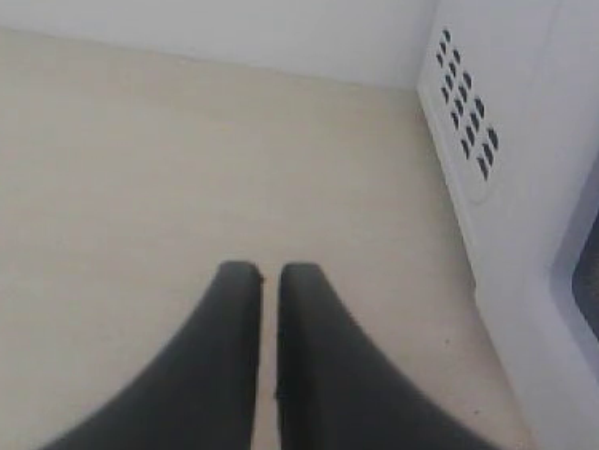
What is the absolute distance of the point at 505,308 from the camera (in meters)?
0.420

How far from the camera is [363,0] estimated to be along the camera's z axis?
0.633 meters

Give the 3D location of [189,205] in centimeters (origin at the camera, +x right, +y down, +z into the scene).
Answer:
(-7.0, -1.3, 49.8)

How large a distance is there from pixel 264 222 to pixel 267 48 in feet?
0.743

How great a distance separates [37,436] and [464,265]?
267mm

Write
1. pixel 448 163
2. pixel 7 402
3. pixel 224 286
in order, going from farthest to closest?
1. pixel 448 163
2. pixel 7 402
3. pixel 224 286

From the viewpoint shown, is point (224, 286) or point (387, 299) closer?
point (224, 286)

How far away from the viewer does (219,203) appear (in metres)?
0.505

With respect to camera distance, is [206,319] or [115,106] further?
[115,106]

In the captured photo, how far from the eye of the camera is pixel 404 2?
63.3 centimetres

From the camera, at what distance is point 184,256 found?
45.6 cm

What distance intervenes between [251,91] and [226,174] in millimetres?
135

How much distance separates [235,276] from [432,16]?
1.885 feet

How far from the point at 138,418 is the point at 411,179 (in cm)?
50.7

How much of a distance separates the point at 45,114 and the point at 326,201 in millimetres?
214

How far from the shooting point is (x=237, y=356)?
0.284 feet

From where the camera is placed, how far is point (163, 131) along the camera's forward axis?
567 millimetres

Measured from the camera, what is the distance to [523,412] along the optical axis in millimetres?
401

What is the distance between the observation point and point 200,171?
0.531 m

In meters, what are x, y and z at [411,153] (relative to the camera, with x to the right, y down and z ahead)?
(0.085, -0.054, 0.600)

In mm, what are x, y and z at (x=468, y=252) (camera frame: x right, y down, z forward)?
(101, 16, 476)

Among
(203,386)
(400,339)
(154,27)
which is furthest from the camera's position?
(154,27)

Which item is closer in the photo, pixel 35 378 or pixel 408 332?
pixel 35 378
